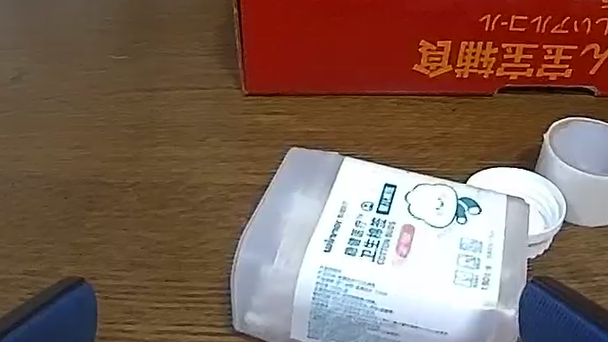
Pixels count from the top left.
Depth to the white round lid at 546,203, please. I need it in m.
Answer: Approx. 0.245 meters.
